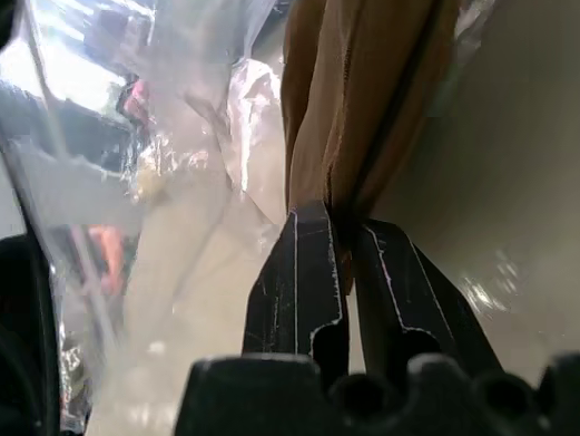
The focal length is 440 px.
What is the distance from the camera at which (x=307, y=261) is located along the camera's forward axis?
7.2 centimetres

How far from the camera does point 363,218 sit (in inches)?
3.51

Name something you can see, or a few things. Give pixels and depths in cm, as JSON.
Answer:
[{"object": "cap", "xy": [366, 73], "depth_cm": 7.9}]

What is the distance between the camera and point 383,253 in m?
0.075

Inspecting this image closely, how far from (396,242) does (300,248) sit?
0.058 ft

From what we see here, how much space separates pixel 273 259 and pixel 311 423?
1.15 inches

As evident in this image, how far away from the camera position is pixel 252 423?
5.3 centimetres

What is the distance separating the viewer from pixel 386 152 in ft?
0.281

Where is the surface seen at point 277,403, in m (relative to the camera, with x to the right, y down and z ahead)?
(-0.001, 0.023, 0.055)

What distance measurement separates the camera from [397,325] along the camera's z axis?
0.208ft

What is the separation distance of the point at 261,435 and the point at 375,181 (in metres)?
0.054

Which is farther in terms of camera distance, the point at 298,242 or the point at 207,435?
the point at 298,242

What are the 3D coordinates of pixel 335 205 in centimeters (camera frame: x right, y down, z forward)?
(0.9, -0.3, 9.0)

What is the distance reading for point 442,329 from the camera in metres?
0.063

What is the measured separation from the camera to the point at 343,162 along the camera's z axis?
86 millimetres

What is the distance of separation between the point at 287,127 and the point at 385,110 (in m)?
0.072
